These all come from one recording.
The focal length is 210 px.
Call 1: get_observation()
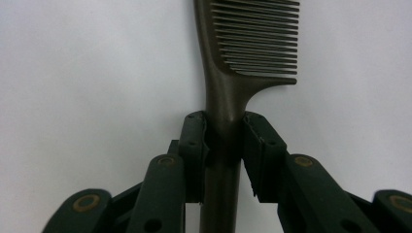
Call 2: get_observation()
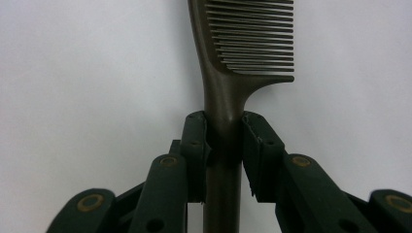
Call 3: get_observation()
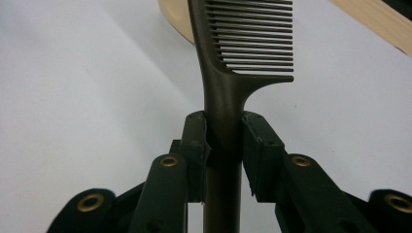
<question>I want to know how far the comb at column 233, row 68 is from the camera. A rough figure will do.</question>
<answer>9 cm</answer>
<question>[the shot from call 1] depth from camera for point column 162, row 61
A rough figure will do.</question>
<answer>10 cm</answer>
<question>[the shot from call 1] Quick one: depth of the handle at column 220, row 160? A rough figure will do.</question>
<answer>9 cm</answer>
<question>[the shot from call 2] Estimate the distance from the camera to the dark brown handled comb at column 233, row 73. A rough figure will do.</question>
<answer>8 cm</answer>
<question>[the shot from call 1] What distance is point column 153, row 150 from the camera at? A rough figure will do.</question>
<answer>11 cm</answer>
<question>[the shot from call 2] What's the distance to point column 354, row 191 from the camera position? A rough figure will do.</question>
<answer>13 cm</answer>
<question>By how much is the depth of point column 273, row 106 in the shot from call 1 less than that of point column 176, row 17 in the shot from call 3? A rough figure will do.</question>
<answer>11 cm</answer>
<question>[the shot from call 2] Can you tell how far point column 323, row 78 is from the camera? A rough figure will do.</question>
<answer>12 cm</answer>
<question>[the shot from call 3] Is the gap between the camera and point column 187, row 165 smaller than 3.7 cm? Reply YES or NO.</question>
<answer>NO</answer>
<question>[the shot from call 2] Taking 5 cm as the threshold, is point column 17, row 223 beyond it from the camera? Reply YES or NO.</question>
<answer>YES</answer>
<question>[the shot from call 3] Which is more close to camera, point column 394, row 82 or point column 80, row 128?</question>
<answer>point column 80, row 128</answer>
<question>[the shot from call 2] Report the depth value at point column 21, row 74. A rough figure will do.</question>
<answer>10 cm</answer>
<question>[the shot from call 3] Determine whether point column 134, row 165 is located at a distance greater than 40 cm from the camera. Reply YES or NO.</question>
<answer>NO</answer>
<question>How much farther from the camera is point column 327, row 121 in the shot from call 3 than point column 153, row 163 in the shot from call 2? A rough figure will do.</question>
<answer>15 cm</answer>
